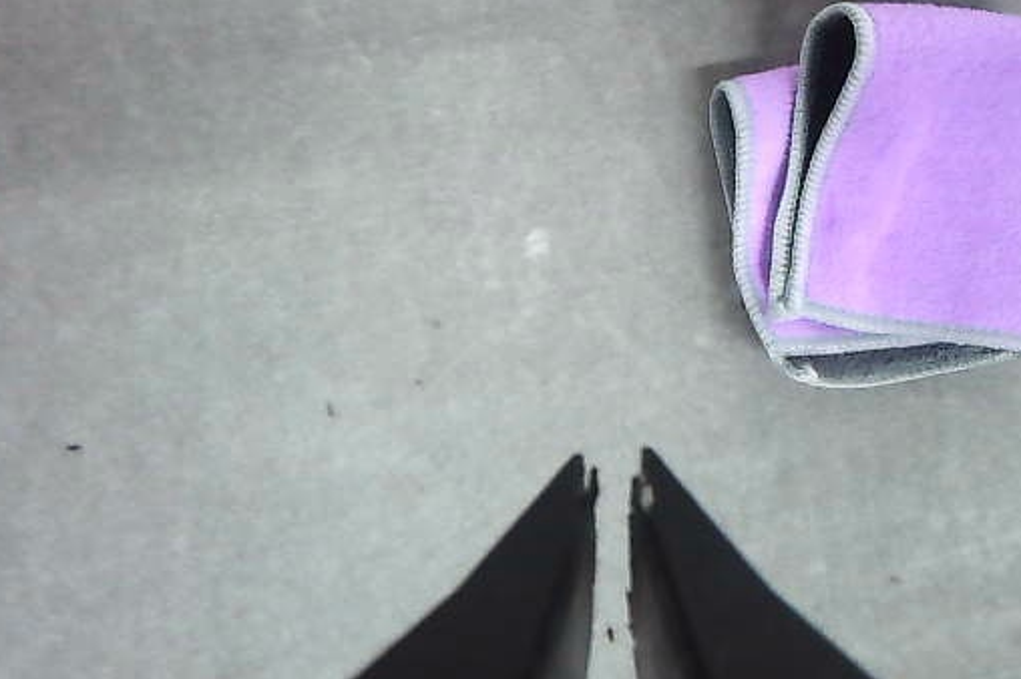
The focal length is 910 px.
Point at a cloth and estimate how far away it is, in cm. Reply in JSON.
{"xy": [891, 165], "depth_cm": 31.8}
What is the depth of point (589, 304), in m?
0.321
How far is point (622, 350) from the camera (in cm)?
32.4
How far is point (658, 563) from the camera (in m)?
0.095
